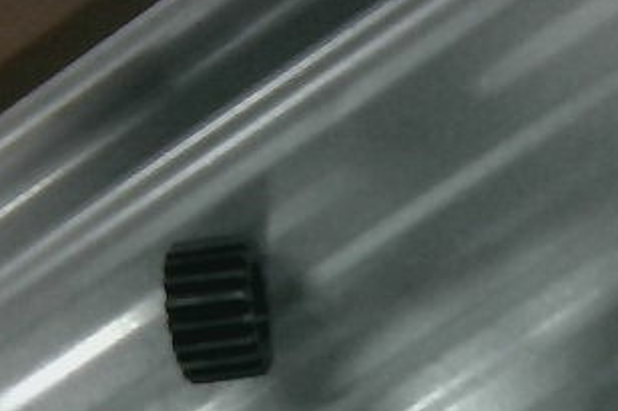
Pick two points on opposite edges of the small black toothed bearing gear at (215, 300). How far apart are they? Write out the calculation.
Actual size ≈ 2.1 cm
Endpoints: (208, 238), (225, 379)
Size in the image = √((225 - 208)² + (379 - 238)²) = 142 px
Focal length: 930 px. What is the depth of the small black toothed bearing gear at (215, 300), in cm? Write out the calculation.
Distance = focal length · actual size / size in the image = 930 · 2.1 / 142 = 13.8 cm
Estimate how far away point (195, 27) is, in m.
0.144
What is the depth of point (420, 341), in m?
0.156
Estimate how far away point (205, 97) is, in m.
0.146
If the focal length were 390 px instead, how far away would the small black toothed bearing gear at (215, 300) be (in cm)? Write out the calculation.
Distance = focal length · actual size / size in the image = 390 · 2.1 / 142 = 5.8 cm
